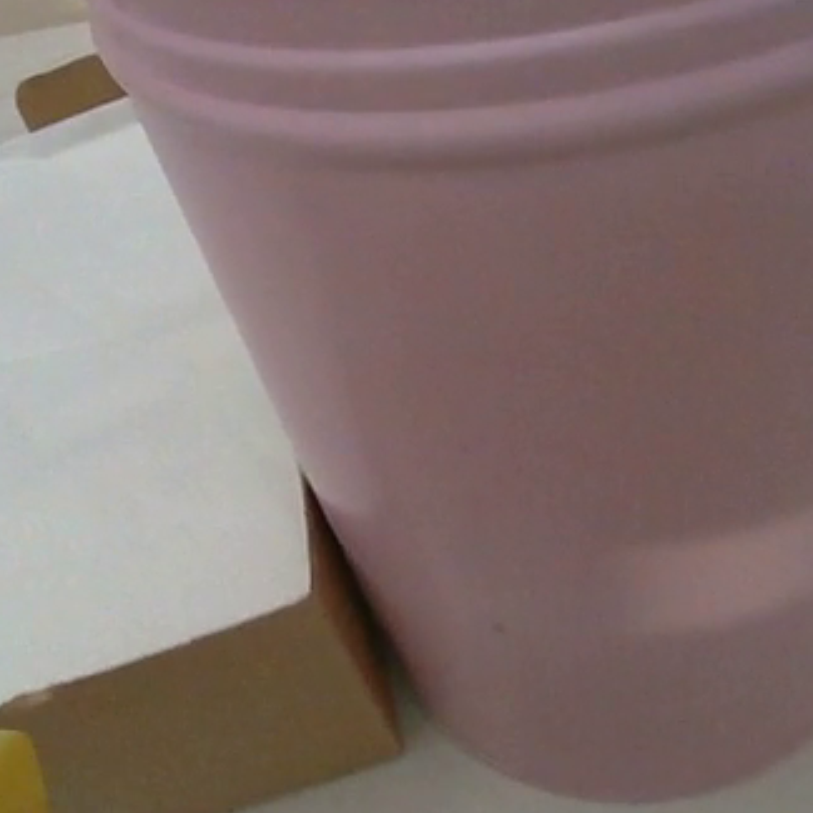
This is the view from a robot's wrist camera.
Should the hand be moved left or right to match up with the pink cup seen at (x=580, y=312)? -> In the photo, the pink cup seen at (x=580, y=312) is found to the right of the gripper.
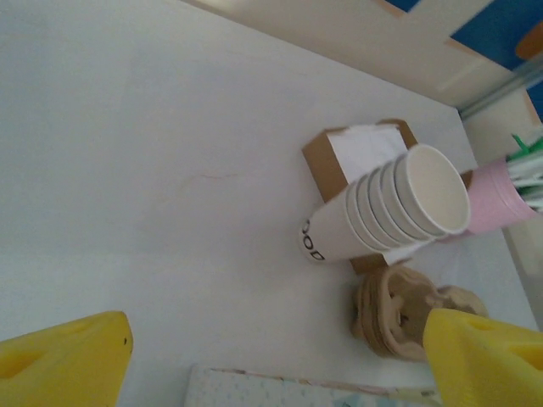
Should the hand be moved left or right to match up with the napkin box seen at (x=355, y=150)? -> In the photo, the napkin box seen at (x=355, y=150) is found to the right of the gripper.
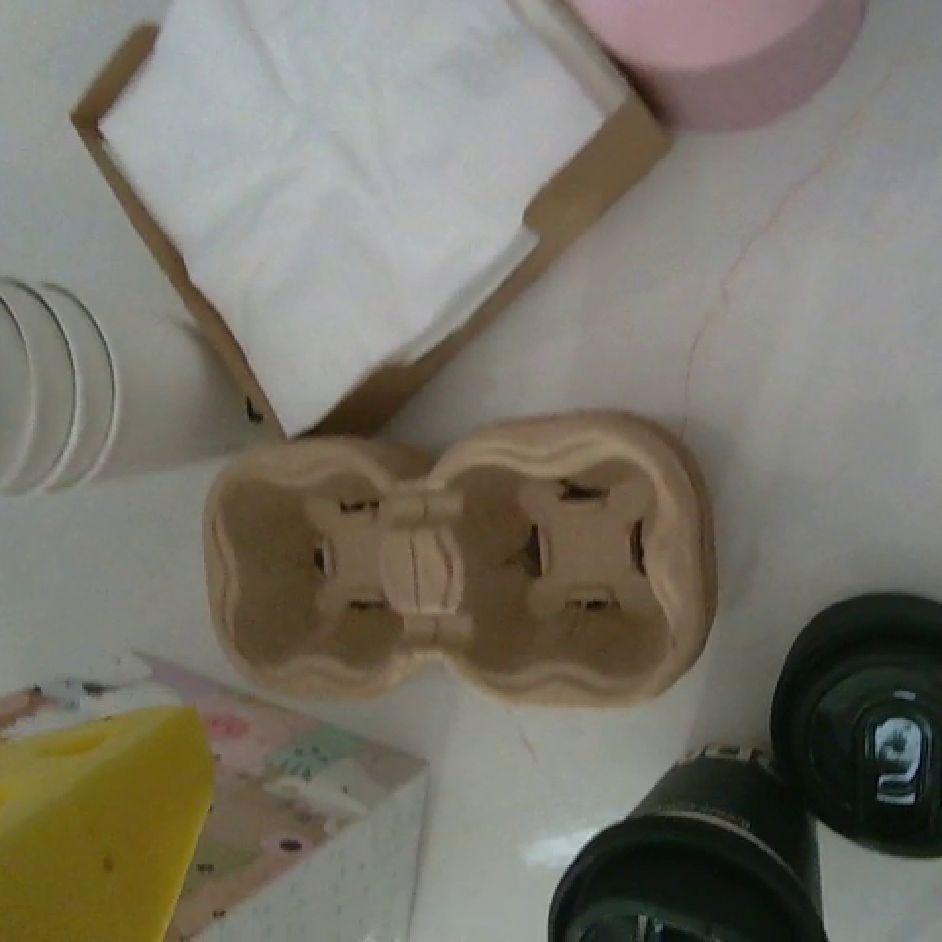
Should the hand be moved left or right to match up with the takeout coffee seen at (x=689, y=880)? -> In the photo, the takeout coffee seen at (x=689, y=880) is found to the right of the gripper.
